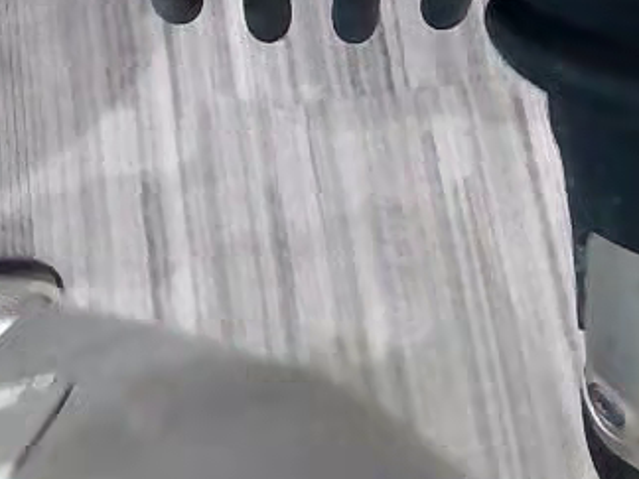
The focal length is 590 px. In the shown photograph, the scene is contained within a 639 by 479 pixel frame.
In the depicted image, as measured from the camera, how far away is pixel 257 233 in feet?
1.966

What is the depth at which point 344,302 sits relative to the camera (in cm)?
60.6

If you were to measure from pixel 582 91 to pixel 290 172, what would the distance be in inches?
21.88

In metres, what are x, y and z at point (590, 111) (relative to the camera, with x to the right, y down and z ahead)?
(0.031, -0.015, 0.066)

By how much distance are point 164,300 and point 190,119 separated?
0.183m

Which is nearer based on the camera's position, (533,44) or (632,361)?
(533,44)

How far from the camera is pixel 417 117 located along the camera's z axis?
0.643m

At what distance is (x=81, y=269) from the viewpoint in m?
0.562

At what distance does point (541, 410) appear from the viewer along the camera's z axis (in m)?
0.630

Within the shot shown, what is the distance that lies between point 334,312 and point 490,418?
0.626ft

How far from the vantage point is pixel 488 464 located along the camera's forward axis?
0.613 m

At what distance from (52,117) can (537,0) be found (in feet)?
1.942

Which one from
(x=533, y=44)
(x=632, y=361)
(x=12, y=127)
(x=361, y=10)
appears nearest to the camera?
(x=533, y=44)

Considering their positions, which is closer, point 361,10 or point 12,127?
point 361,10

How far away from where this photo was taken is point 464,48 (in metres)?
0.664

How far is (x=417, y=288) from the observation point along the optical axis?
622 millimetres

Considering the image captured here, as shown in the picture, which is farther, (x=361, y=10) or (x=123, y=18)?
(x=123, y=18)

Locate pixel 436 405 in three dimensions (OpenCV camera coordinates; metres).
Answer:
(0.117, 0.163, 0.611)

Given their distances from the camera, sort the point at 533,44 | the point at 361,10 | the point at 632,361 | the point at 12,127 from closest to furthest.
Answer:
the point at 533,44 < the point at 632,361 < the point at 361,10 < the point at 12,127

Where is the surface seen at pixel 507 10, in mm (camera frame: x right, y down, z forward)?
(23, -27, 69)

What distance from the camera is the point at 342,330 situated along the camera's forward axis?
0.602m

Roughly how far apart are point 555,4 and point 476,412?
1.984 feet

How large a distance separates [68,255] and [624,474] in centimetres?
53.6
